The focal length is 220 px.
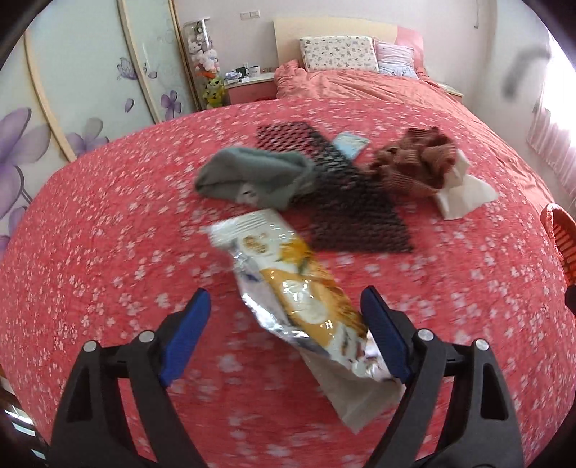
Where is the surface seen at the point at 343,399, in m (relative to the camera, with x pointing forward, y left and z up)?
(0.089, -0.030, -0.085)

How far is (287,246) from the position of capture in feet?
0.437

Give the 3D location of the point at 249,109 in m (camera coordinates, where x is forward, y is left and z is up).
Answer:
(0.321, 0.061, 0.208)

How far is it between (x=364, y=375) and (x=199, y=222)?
160 mm

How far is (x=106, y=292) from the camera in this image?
137 mm

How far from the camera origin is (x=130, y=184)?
0.228 metres

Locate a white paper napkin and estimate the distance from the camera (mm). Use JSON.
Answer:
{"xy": [464, 190], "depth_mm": 151}

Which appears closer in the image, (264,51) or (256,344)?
(256,344)

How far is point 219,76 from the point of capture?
4.960ft

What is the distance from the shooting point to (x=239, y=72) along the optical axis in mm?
1437

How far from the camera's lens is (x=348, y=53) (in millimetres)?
1299

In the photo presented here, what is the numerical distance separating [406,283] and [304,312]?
0.073 meters

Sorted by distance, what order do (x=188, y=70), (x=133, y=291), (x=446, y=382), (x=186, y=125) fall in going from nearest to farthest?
(x=446, y=382) → (x=133, y=291) → (x=186, y=125) → (x=188, y=70)

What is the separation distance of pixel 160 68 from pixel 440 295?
1.884 m

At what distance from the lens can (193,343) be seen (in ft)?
0.280

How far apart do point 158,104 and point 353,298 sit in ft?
5.452

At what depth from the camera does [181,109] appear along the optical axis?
4.907 ft

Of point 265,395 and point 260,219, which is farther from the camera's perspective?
point 260,219
